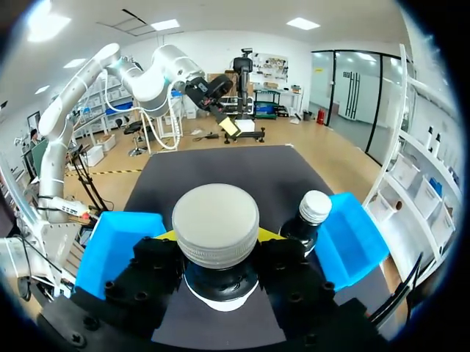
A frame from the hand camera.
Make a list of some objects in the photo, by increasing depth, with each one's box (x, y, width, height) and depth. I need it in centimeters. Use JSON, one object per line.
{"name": "black tripod", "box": [224, 48, 41, 96], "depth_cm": 196.8}
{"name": "black stool", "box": [123, 121, 24, 36], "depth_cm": 213.0}
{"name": "white plastic bin", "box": [99, 134, 17, 18], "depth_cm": 238.7}
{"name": "blue plastic bin", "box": [105, 101, 28, 14], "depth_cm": 320.2}
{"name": "white pegboard", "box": [250, 53, 39, 31], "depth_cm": 348.4}
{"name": "red fire extinguisher", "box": [317, 109, 8, 16], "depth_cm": 350.1}
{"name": "white plastic bin", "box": [187, 109, 9, 10], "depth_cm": 375.3}

